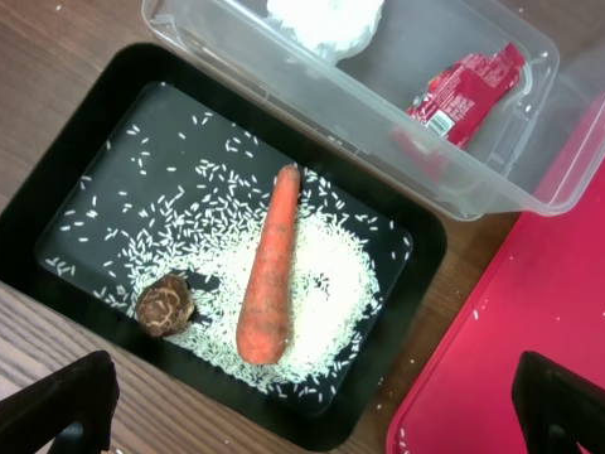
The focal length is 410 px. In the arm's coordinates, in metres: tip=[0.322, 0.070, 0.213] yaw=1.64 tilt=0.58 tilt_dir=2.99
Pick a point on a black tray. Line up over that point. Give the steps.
Black tray: at (28, 238)
Spot straight below the gripper: (276, 307)
Offset right in the image ≈ -0.171 m
Offset up in the image ≈ 0.045 m
Image right, in the arm's axes = (cos(yaw), sin(yaw)) = (cos(1.64), sin(1.64)) = (-0.069, 0.998)
Image up, in the arm's axes = (-sin(yaw), cos(yaw)) = (-0.998, -0.069)
Move = offset right · image right + offset up · image up = -0.171 · (-0.069, 0.998) + 0.045 · (-0.998, -0.069) = (-0.033, -0.174) m
Target = tip + move = (0.322, 0.070) + (-0.033, -0.174) = (0.289, -0.104) m
Length of the move = √((-0.033)² + (-0.174)²) = 0.177 m
Lined up already (within 0.02 m)? 0.177 ≥ 0.02, so no
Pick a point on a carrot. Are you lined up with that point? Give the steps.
Carrot: at (262, 328)
Spot straight below the gripper: (276, 307)
Offset right in the image ≈ -0.009 m
Offset up in the image ≈ -0.013 m
Image right, in the arm's axes = (cos(yaw), sin(yaw)) = (cos(1.64), sin(1.64)) = (-0.069, 0.998)
Image up, in the arm's axes = (-sin(yaw), cos(yaw)) = (-0.998, -0.069)
Move = offset right · image right + offset up · image up = -0.009 · (-0.069, 0.998) + (-0.013) · (-0.998, -0.069) = (0.014, -0.008) m
Target = tip + move = (0.322, 0.070) + (0.014, -0.008) = (0.336, 0.062) m
Length of the move = √(0.014² + (-0.008)²) = 0.016 m
Lined up (within 0.02 m)? 0.016 < 0.02, so yes
